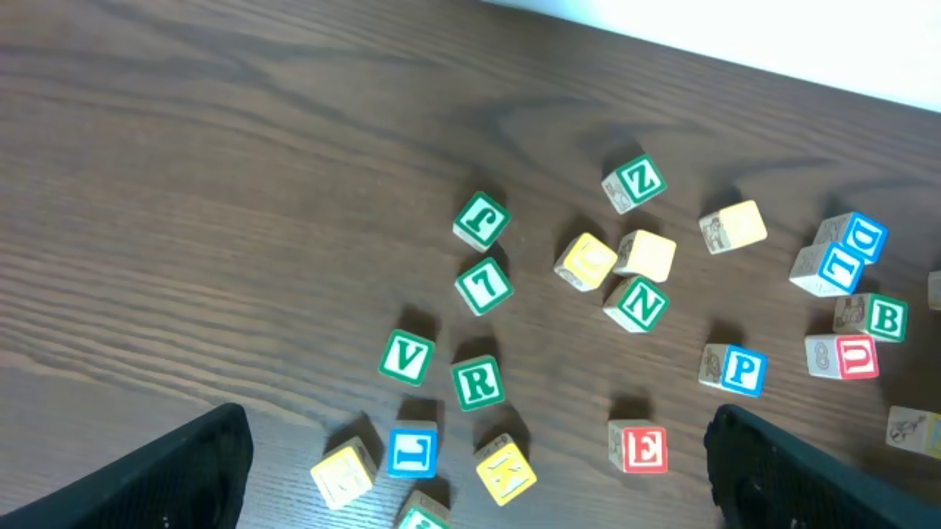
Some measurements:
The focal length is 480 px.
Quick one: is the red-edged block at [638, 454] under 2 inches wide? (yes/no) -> Yes.
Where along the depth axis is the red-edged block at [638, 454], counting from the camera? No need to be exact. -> 13 inches.
